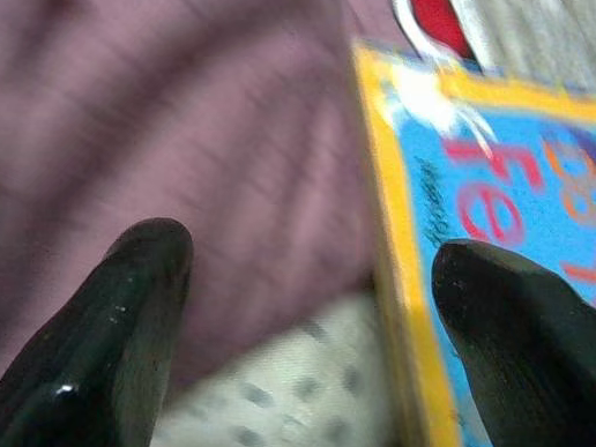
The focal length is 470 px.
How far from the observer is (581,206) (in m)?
0.176

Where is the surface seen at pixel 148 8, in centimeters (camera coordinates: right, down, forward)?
(-3.3, -4.7, 10.2)

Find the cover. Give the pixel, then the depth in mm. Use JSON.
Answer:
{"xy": [513, 199], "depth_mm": 166}

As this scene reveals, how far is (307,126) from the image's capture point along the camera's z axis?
0.446 ft

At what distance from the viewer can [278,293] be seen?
12.5cm

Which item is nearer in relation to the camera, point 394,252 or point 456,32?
point 394,252

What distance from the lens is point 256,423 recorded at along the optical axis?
0.135 meters

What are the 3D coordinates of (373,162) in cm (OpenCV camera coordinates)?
(2.4, -1.9, 15.0)

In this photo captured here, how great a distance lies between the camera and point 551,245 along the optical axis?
0.164 meters

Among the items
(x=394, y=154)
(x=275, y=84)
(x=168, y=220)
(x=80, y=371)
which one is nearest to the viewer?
(x=80, y=371)

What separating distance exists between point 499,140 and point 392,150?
0.048 m

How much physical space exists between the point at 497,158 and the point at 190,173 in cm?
11.5

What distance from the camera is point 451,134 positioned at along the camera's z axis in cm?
16.7

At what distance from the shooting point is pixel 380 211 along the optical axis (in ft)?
0.477

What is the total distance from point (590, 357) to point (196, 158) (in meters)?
0.086

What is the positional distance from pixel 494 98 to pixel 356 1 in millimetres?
66

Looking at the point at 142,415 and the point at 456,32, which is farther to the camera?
the point at 456,32

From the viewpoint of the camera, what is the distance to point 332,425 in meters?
0.138
